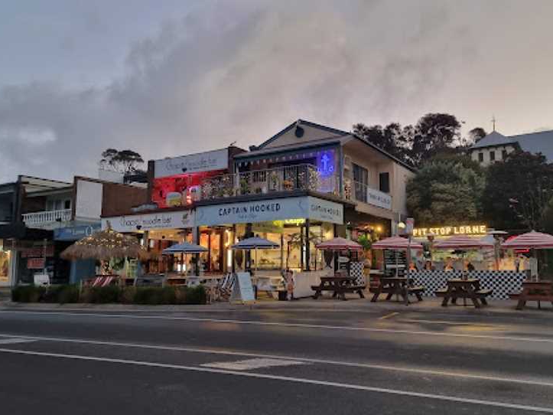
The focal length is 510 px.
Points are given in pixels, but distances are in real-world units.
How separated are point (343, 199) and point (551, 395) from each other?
1948 cm

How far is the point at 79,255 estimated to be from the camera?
23.3 meters

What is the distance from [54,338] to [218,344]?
3.92m

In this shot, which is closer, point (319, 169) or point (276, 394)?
point (276, 394)

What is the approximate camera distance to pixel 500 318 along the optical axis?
1479 centimetres

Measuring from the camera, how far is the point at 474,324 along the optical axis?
1320cm

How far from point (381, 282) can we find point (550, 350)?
34.7 feet

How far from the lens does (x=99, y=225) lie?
33296 mm

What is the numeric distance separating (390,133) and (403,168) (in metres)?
39.6

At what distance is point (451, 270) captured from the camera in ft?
71.3

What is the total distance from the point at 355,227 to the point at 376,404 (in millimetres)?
24264

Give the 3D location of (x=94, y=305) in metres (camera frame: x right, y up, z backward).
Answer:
(-7.45, -4.00, -21.22)

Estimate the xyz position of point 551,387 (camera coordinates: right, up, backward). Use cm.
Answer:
(348, -227, -631)

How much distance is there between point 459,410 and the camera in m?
5.28

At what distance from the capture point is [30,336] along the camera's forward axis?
38.7ft

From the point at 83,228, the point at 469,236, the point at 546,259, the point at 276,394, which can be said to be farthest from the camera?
the point at 83,228

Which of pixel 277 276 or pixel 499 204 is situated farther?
pixel 499 204

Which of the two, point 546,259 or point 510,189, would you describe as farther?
point 510,189

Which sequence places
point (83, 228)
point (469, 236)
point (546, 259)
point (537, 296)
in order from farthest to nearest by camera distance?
point (83, 228)
point (546, 259)
point (469, 236)
point (537, 296)

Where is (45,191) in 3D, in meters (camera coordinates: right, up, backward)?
(-16.93, 1.21, -38.11)

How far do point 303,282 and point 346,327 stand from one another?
9178mm

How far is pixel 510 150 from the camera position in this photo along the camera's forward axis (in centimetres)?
7706

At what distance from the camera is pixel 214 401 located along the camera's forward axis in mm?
5791
